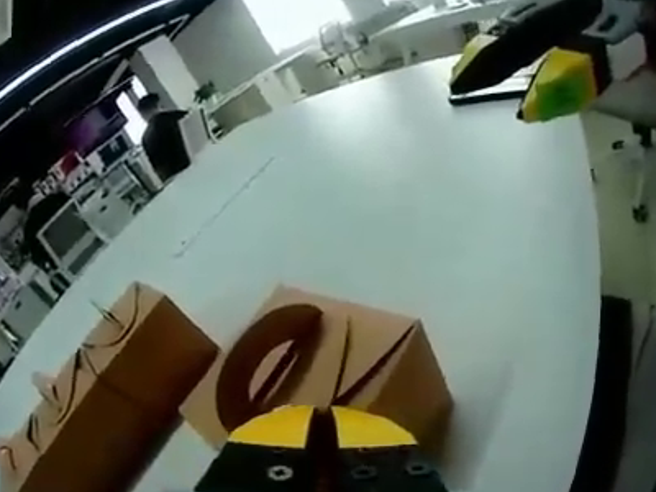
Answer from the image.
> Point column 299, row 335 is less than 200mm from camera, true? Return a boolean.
True
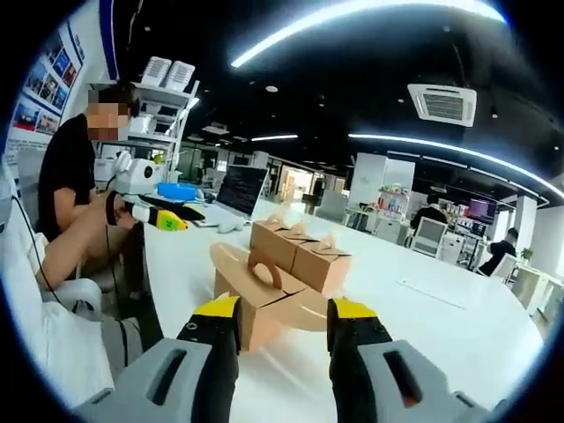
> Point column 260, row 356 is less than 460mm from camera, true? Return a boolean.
True
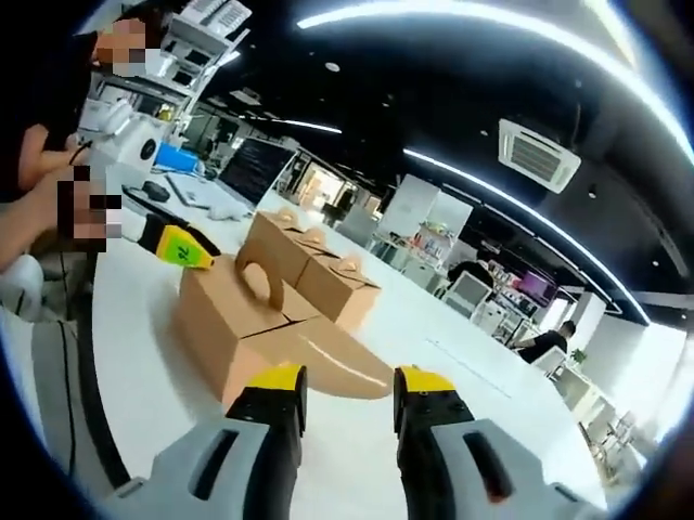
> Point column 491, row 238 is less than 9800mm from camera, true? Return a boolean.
True
